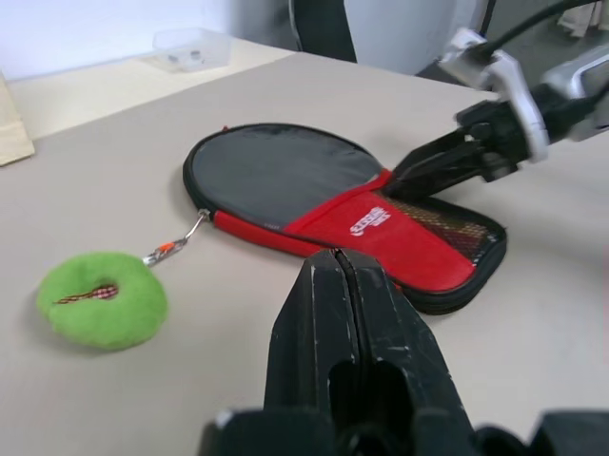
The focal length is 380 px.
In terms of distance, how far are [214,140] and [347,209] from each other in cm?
16.5

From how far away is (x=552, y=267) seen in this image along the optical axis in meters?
0.283

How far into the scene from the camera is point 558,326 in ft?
0.779

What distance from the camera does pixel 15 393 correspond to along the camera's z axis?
0.587 ft

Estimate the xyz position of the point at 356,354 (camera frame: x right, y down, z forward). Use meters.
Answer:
(0.008, 0.020, 0.060)

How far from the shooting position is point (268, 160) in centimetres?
35.3

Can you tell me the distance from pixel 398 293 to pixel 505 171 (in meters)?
0.262

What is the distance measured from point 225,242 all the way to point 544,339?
22.0 cm

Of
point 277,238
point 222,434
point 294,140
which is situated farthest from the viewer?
point 294,140

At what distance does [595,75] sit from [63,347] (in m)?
0.374

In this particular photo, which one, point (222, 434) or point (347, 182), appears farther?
point (347, 182)

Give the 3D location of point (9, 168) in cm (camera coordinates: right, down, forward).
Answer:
(-27.8, -5.8, 34.7)

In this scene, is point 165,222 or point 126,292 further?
point 165,222

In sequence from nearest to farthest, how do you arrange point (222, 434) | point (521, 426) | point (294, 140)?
point (222, 434) → point (521, 426) → point (294, 140)

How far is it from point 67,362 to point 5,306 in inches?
2.48

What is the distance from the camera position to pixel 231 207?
11.22 inches

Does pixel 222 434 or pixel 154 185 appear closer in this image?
pixel 222 434

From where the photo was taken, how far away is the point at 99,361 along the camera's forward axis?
0.634 feet

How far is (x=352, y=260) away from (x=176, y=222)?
0.239 meters

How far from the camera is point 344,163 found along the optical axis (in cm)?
35.9

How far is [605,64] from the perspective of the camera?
251 mm

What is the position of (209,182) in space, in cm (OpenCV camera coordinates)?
(-7.9, -4.0, 31.2)

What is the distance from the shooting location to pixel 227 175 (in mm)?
325
